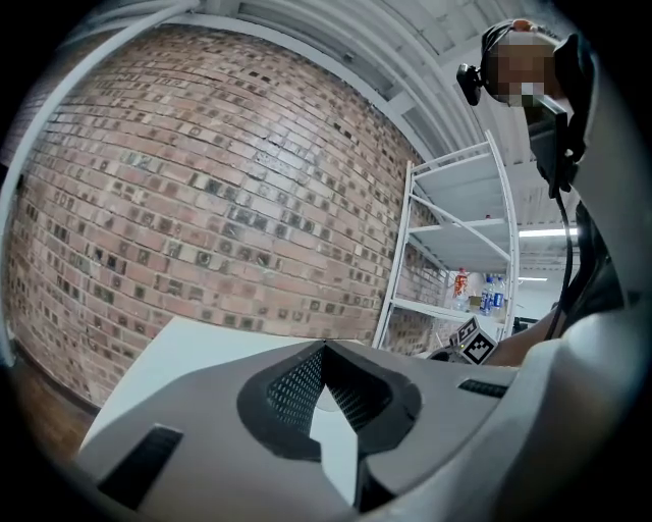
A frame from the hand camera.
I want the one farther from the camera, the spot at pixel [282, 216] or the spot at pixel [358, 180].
I think the spot at pixel [358, 180].
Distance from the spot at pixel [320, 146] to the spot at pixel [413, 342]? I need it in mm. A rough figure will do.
Estimated: 1547 millimetres.
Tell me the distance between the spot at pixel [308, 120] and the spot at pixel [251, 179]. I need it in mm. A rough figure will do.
Estimated: 449 millimetres.
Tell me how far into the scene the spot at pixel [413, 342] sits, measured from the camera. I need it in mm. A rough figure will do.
Looks like 1116 millimetres.
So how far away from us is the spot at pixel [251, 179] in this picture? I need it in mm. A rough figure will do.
That's 503 millimetres.
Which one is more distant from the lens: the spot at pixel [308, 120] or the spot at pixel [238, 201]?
The spot at pixel [308, 120] is deeper.
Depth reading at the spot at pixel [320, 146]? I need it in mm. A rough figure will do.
About 645 millimetres.
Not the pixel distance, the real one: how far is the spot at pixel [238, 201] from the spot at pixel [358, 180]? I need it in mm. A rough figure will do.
Close to 594 millimetres.
